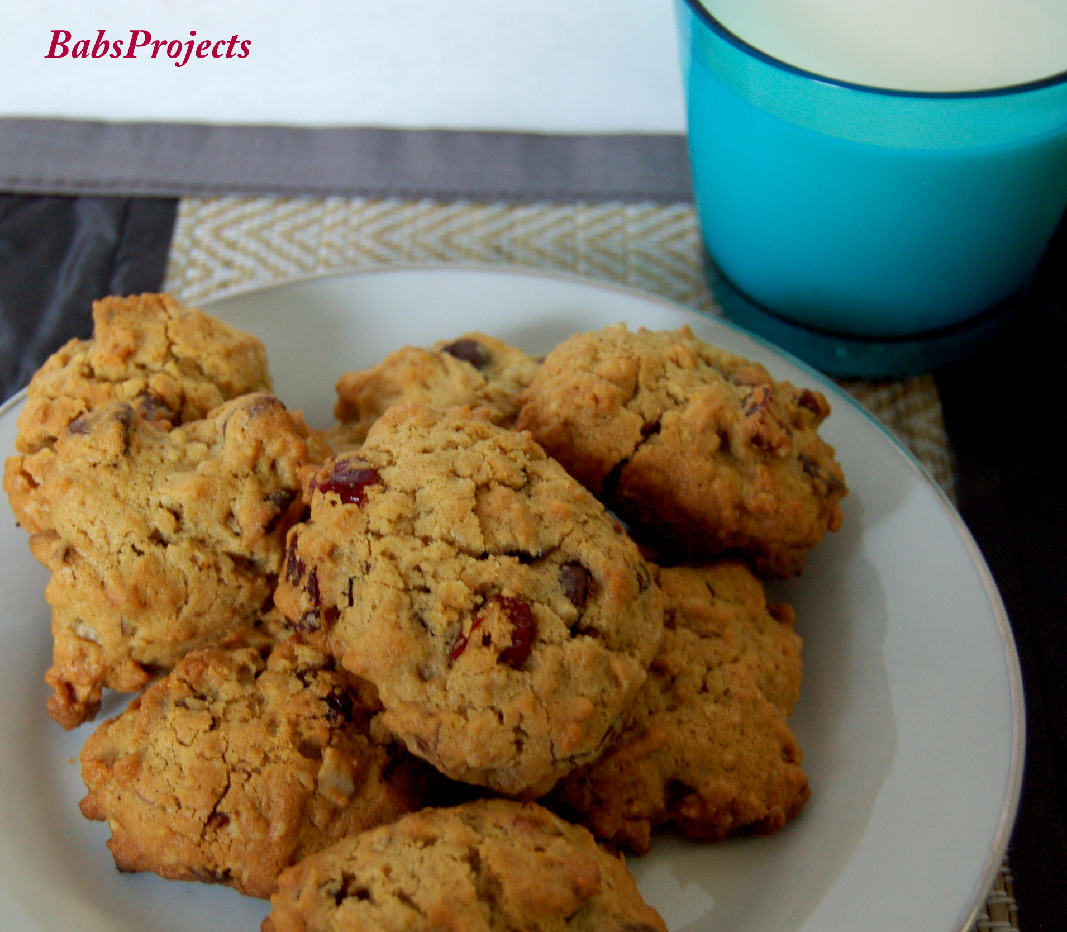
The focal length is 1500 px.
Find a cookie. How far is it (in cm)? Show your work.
Pixel: (474, 596)
Opposite edges: (352, 455), (602, 746)
Apparent span = sqrt((602 - 352)^2 + (746 - 455)^2) = 384 px
Physical span ≈ 7.0 cm
Depth = focal length * physical span / apparent span = 1500 * 7.0 / 384 = 27.3 cm
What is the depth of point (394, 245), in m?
0.40
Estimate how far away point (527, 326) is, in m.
0.34
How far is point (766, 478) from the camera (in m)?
0.30
